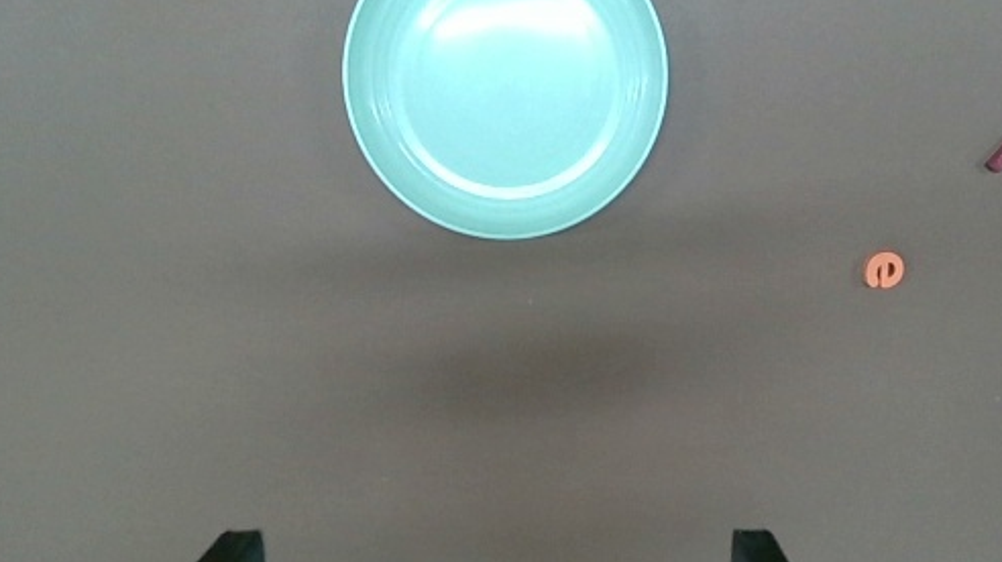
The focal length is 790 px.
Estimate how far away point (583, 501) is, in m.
0.565
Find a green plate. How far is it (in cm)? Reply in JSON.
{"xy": [506, 47], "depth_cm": 49.5}
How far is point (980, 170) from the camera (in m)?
0.520
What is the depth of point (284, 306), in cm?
53.1
